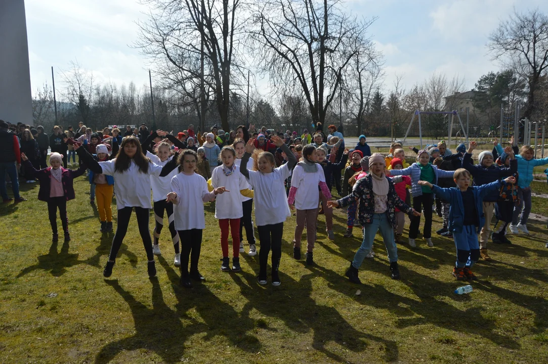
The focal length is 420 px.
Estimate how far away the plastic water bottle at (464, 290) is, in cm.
558.8
